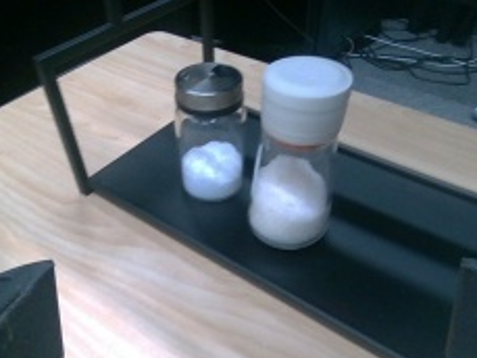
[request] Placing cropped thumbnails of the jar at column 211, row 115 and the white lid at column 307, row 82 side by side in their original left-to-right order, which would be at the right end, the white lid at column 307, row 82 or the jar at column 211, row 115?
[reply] The white lid
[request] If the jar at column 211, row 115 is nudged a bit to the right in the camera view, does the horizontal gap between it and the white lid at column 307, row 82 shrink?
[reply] Yes
